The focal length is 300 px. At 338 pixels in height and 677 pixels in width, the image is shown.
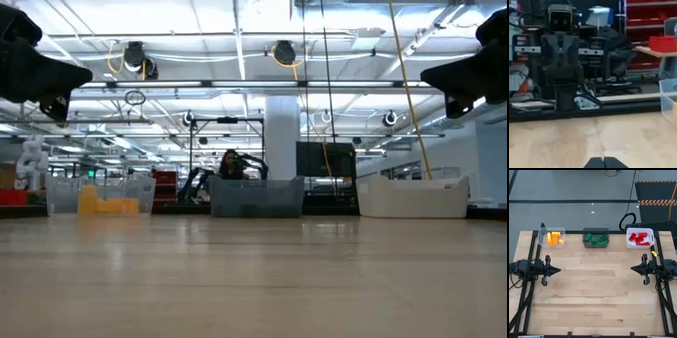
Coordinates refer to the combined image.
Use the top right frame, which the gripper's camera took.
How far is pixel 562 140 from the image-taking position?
2.000ft

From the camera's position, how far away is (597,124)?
2.288 feet

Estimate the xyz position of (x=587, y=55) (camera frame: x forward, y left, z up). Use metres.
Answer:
(0.609, 0.011, 0.054)

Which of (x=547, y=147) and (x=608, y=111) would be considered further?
(x=608, y=111)

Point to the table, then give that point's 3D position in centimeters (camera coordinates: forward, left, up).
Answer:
[589, 146], at (57.4, 0.7, -12.2)

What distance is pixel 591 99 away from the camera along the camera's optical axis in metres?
0.769

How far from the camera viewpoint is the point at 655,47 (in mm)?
2731

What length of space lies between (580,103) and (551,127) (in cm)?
11.9

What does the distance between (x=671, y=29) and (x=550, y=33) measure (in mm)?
2591

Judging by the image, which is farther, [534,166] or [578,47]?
[578,47]

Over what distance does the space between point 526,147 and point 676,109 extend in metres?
0.327

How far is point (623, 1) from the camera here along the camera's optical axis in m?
4.074

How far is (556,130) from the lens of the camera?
0.665 meters

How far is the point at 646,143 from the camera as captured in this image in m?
0.581

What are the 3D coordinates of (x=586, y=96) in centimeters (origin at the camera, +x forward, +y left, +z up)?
(76.4, 1.9, -3.3)

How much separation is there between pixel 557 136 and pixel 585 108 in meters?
0.145

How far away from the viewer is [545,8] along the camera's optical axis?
62.1cm
